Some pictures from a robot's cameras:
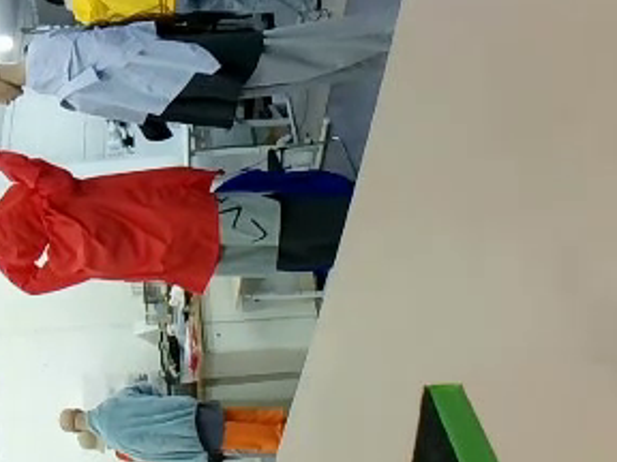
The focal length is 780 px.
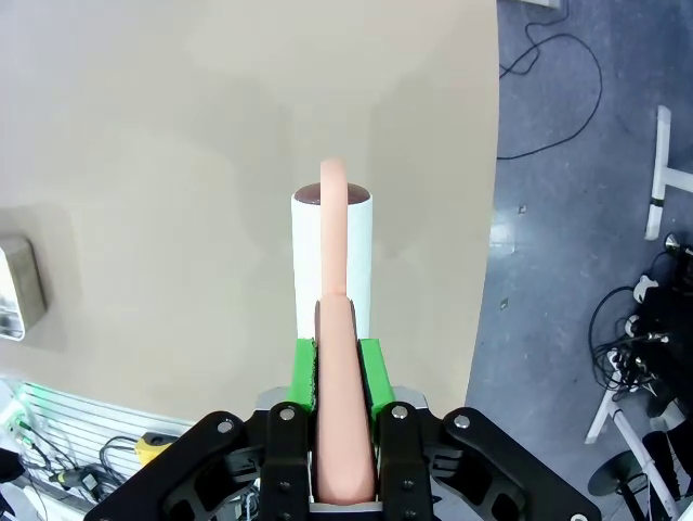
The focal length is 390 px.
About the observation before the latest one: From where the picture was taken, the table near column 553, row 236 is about 0.35m away.
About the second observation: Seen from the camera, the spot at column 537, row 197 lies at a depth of 1.18m.
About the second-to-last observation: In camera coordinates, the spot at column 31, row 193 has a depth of 2.50m.
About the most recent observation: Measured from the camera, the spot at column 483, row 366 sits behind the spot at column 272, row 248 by 1.05m.
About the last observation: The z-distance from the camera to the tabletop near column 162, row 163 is 0.33m.
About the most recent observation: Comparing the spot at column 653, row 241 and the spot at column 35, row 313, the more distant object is the spot at column 653, row 241.
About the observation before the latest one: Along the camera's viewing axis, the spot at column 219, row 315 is 4.74m out.
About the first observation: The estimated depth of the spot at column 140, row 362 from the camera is 5.42m.
